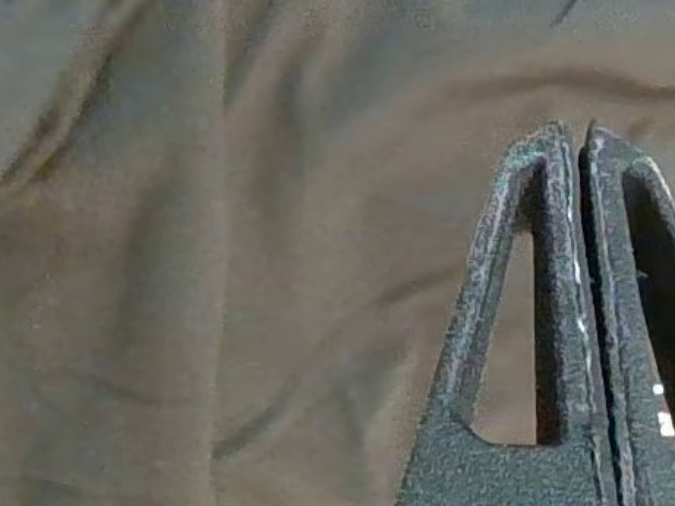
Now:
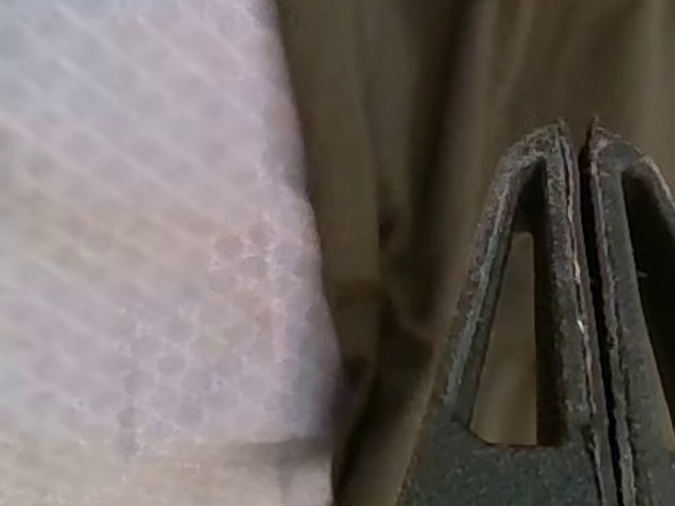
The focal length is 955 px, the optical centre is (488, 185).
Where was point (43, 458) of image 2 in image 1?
out of view
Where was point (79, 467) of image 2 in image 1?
out of view
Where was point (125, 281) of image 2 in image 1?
out of view
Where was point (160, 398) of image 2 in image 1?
out of view
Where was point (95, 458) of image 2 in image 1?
out of view
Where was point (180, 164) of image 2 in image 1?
out of view
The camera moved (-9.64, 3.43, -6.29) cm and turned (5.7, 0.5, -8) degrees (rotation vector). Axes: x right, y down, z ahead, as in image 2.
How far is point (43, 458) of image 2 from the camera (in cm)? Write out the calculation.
Same point in image 1: out of view, so can't triangulate
Depth by eye ≈ 21.0 cm
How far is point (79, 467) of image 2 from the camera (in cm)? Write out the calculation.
Same point in image 1: out of view, so can't triangulate
Depth by eye ≈ 21.4 cm
